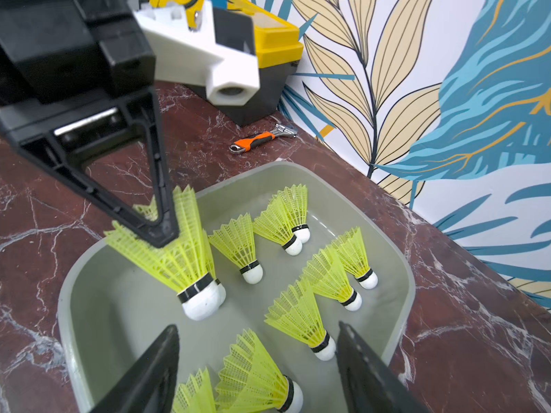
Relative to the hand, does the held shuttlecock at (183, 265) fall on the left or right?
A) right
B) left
B)
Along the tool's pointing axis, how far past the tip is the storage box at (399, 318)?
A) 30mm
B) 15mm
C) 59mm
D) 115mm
D)
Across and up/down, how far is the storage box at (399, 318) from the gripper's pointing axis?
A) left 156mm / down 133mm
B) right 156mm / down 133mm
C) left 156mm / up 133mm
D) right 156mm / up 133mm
B)
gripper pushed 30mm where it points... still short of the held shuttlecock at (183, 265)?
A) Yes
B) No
A)
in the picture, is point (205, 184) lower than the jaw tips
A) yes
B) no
B)
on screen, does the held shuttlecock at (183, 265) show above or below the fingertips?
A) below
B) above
B)
